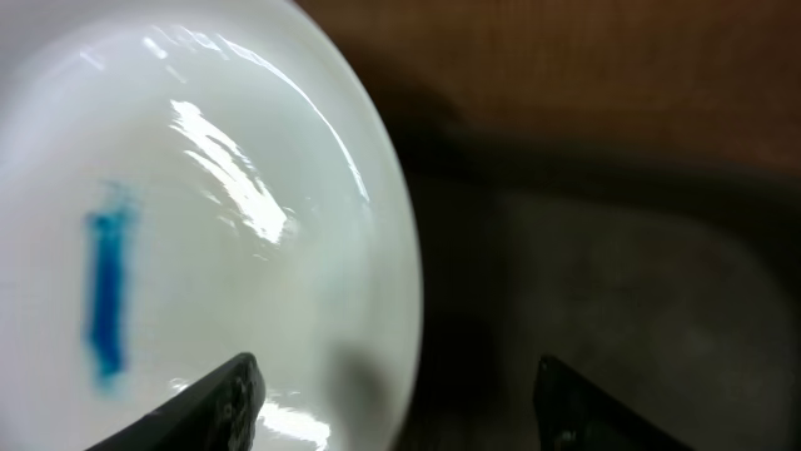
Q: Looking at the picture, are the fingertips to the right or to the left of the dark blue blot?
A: right
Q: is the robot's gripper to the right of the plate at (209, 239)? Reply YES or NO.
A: YES
